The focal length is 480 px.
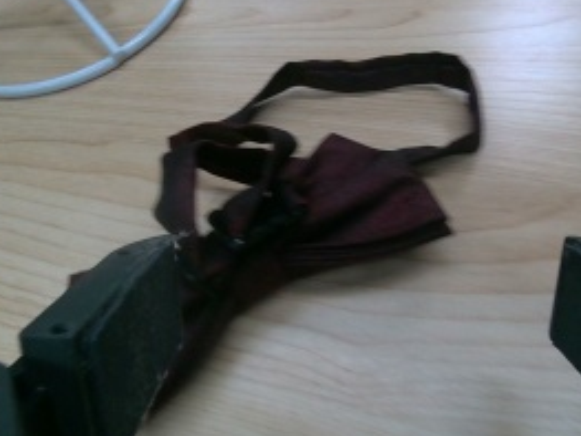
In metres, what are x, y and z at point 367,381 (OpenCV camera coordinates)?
(0.022, 0.046, 0.133)

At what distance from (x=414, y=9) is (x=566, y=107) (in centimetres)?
8.8

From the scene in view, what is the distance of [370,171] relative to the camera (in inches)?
6.01

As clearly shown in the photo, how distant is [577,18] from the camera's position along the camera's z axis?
201 millimetres

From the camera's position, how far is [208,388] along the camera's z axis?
5.58 inches

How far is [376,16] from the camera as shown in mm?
227

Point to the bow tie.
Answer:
(347, 198)

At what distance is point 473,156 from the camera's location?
17.0 cm

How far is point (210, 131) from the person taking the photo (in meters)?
0.17

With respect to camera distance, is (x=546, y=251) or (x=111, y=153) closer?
(x=546, y=251)

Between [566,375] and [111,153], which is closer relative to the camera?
[566,375]

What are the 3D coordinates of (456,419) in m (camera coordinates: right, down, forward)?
(0.044, 0.054, 0.122)

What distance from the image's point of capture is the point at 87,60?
250 mm

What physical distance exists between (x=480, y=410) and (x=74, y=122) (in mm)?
202

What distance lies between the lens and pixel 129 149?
0.21 m

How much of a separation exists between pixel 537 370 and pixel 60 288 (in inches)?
6.18

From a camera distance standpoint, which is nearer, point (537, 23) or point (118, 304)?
point (118, 304)

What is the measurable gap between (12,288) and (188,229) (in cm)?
8.5
